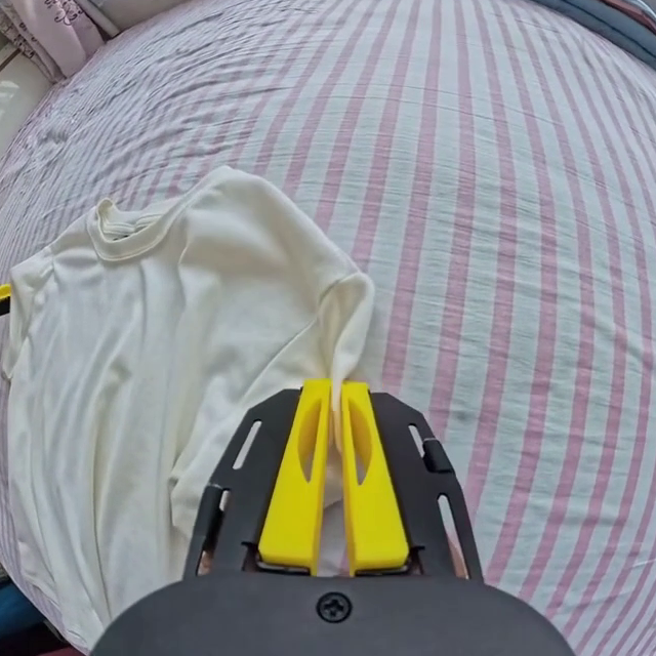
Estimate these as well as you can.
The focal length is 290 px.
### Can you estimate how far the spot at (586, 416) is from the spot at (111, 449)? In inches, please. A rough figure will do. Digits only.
15

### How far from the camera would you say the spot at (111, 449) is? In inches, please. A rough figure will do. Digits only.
8

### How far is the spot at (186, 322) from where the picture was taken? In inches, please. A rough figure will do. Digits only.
8

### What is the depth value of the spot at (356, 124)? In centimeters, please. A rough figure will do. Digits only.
23

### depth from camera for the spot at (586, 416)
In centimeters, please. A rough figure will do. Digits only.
14

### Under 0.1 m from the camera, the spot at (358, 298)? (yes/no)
no

